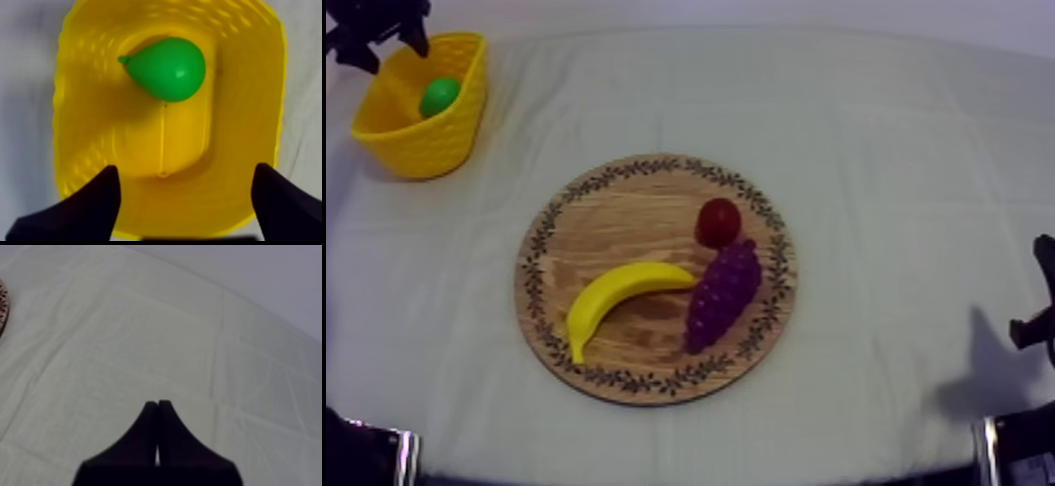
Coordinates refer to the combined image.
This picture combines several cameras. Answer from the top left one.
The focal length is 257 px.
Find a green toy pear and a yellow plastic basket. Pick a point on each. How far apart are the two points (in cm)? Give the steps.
Green toy pear: at (169, 68), depth ~ 22.8 cm
Yellow plastic basket: at (86, 112), depth ~ 23.5 cm
Difference across the image ~ 8.9 cm
Depth difference = 23.5 - 22.8 = 0.7 cm
Distance = sqrt(difference across the image**2 + depth difference**2) = sqrt(8.9**2 + 0.7**2) = 8.9 cm
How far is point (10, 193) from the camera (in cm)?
30.0
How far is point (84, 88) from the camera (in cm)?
22.7
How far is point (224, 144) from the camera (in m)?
0.291
